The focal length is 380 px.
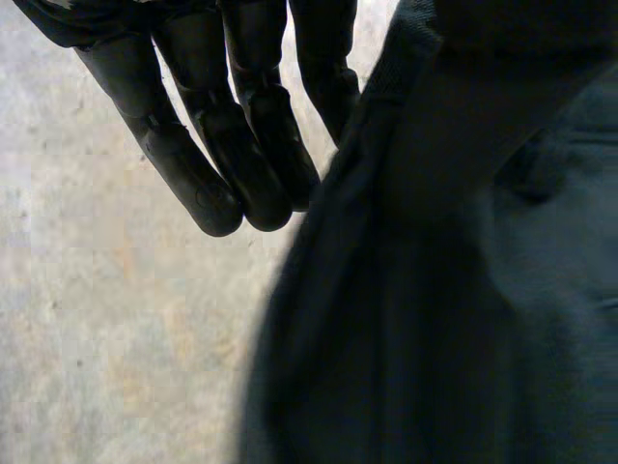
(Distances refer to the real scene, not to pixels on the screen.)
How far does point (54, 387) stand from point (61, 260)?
7.24 inches

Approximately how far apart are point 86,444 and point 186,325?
8.06 inches

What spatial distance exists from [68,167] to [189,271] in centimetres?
26.8

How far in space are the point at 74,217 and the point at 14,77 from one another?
0.925 feet

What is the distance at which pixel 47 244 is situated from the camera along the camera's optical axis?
1.913ft

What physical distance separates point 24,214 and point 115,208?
140 millimetres

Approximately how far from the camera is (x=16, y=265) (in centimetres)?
57.3

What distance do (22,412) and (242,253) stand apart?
375mm

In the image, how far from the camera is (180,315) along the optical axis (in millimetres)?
567

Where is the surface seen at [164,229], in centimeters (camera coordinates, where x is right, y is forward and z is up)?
(-22.9, 59.6, 0.9)

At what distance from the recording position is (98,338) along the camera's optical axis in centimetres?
55.5

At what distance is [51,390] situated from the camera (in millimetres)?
535

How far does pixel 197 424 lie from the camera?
20.92 inches

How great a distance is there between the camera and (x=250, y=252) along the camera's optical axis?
0.59 m

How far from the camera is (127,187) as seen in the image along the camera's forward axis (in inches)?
24.00

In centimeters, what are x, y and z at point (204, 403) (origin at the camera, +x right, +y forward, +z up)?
(-15.1, 53.8, -24.0)

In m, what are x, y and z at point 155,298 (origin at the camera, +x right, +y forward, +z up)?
(-0.233, 0.572, -0.095)

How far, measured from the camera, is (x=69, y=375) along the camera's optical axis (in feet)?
1.77
